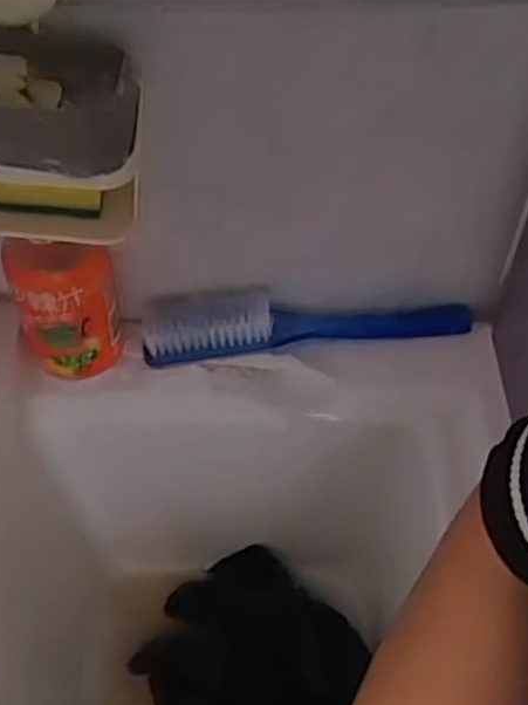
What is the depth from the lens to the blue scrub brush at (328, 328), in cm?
55.5
